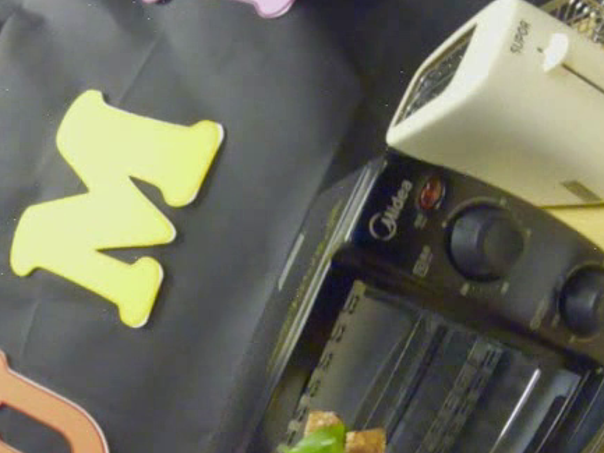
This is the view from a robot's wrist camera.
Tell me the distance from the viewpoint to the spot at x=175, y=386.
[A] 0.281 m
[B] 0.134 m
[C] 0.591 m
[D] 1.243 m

[C] 0.591 m

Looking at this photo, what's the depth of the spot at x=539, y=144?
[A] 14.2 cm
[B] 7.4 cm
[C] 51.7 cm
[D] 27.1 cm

[D] 27.1 cm

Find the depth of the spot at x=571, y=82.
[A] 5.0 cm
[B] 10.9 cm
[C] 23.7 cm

[C] 23.7 cm

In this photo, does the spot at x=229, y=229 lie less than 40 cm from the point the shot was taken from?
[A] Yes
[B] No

[B] No

